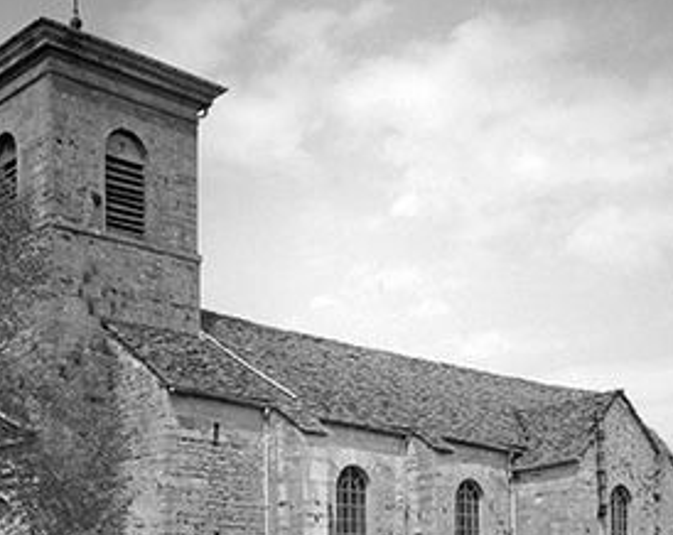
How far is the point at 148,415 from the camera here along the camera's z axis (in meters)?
32.5

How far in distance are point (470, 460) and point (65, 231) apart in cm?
1579

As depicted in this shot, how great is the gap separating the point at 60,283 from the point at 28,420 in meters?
9.88

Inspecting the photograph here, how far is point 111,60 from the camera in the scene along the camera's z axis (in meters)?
35.8

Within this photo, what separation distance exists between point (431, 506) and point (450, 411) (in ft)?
19.9

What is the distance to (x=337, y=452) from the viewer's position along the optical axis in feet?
121

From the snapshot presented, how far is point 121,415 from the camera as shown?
3305 cm

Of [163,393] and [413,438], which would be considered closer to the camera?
[163,393]

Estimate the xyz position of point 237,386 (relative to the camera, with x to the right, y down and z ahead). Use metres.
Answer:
(-2.64, 3.15, 34.17)

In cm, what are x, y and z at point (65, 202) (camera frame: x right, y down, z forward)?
(-721, -174, 3421)

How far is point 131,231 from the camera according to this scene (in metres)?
36.2

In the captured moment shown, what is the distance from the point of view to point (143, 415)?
107 feet

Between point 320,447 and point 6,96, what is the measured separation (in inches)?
511

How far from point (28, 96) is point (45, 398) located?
13.9 m

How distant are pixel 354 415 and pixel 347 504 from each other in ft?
8.63

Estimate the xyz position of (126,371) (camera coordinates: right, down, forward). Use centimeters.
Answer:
(-545, 270, 3332)

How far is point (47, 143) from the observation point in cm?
3427

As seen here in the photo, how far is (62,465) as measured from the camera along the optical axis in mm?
23056

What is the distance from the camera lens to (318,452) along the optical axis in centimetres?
3444
